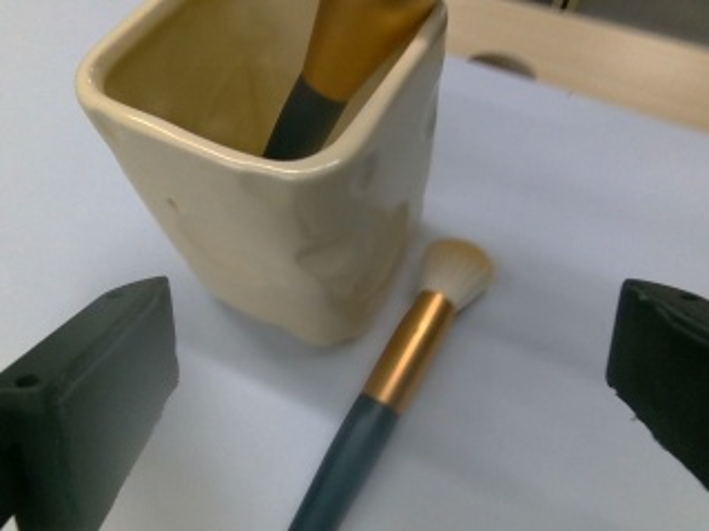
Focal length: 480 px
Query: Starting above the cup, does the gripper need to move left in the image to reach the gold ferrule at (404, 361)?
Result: no
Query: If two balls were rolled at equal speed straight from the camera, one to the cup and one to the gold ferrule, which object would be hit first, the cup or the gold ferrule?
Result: the cup
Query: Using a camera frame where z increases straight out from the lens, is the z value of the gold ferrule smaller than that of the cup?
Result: no
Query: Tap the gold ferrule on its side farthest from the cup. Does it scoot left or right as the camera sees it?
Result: left
